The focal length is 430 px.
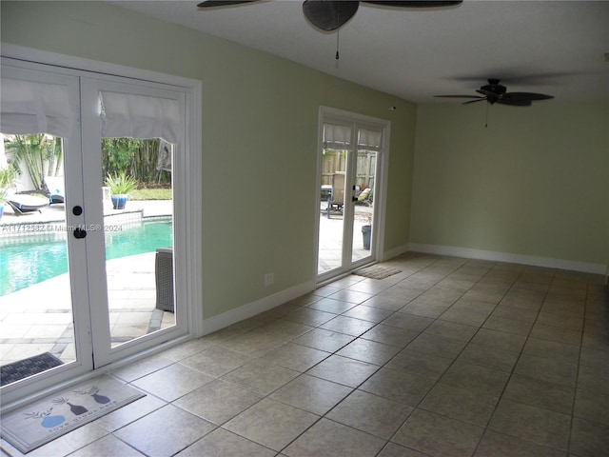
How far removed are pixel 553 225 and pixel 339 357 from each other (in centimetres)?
463

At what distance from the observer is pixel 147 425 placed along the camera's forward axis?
2387 mm

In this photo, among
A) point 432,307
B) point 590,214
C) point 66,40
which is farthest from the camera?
point 590,214

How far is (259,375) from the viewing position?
2969mm

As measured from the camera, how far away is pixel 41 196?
261cm

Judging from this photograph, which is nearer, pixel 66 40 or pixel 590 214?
pixel 66 40

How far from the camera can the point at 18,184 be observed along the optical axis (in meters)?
2.53

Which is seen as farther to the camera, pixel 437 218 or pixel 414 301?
pixel 437 218

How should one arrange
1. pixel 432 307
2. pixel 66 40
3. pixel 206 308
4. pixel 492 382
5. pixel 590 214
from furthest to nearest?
1. pixel 590 214
2. pixel 432 307
3. pixel 206 308
4. pixel 492 382
5. pixel 66 40

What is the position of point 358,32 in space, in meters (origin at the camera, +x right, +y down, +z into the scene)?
(0.40, -1.46, 3.22)

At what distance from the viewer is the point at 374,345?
352 cm

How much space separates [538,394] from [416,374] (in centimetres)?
77

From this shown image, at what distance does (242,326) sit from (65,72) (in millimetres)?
2363

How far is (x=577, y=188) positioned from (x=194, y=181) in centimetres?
545

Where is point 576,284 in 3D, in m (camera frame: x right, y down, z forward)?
(3.44, 0.71, 5.46)

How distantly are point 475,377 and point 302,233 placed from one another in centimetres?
228

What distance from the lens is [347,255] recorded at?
5.77m

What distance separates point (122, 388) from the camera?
2.74 meters

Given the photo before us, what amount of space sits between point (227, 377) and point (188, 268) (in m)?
0.96

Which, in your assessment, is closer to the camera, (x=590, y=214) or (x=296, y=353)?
(x=296, y=353)

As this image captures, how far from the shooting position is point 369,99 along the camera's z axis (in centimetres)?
560

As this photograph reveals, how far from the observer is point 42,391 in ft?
8.55

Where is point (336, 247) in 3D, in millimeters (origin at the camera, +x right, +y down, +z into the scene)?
(423, 246, 5719)
